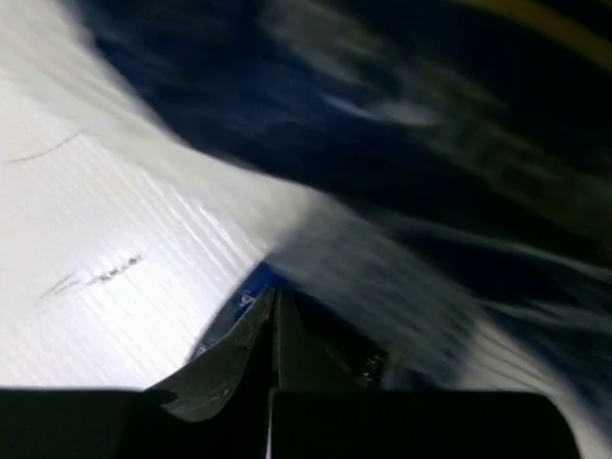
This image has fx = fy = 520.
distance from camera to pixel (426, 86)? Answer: The camera is 175 mm from pixel (426, 86).
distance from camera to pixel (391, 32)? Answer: The camera is 175 mm from pixel (391, 32).
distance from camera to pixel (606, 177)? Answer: The camera is 171 mm from pixel (606, 177).
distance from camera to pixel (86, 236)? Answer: The camera is 199 mm from pixel (86, 236).
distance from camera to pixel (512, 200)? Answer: The camera is 174 mm from pixel (512, 200).
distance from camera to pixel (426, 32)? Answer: The camera is 173 mm from pixel (426, 32).
